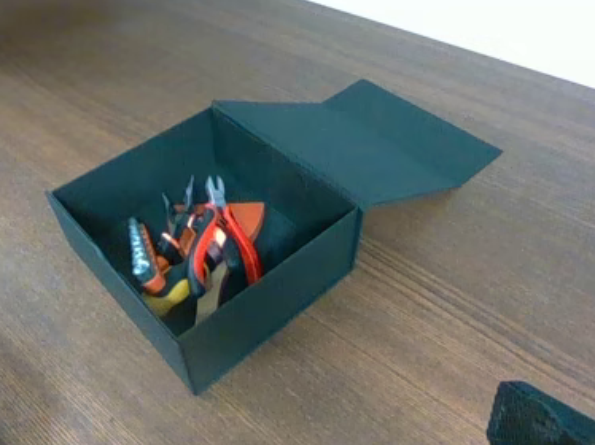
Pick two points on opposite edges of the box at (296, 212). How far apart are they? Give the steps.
Physical size ≈ 21.4 cm
Edges: (211, 105), (346, 274)
Apparent size = √((346 − 211)² + (274 − 105)²) = 216 px
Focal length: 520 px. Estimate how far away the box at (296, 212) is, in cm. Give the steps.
Distance = focal length × physical size / apparent size = 520 × 21.4 / 216 = 51.5 cm
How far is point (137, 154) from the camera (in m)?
0.490
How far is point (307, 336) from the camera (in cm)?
42.8
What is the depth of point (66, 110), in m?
0.673
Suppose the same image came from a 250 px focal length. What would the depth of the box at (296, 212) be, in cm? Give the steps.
Distance = focal length × physical size / apparent size = 250 × 21.4 / 216 = 24.8 cm
